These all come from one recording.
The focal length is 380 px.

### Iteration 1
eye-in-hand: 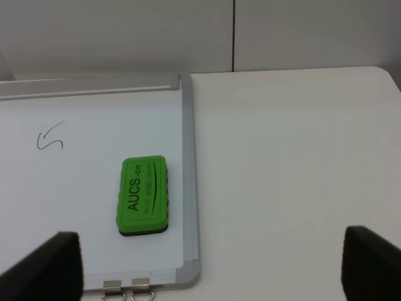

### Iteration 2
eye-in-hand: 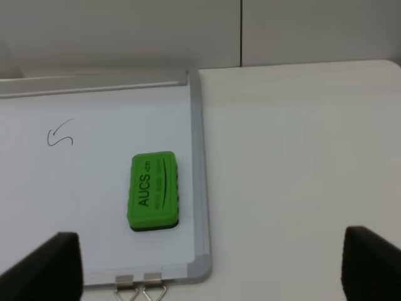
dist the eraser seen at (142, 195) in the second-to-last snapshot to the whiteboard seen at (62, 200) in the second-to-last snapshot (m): 0.111
